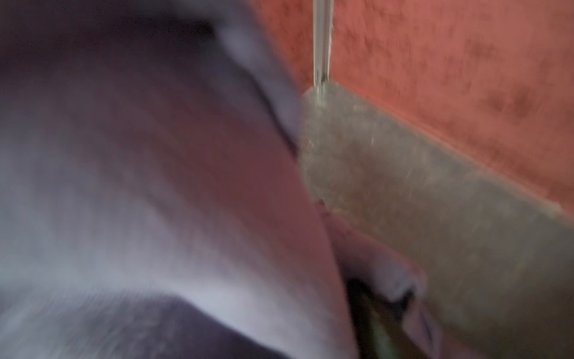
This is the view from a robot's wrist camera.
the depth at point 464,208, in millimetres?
363mm
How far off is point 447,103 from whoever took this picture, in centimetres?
41.4cm
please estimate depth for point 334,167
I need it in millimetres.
448mm
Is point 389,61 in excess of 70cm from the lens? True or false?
false
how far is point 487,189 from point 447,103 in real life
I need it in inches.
6.8in
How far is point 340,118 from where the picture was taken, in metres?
0.525m
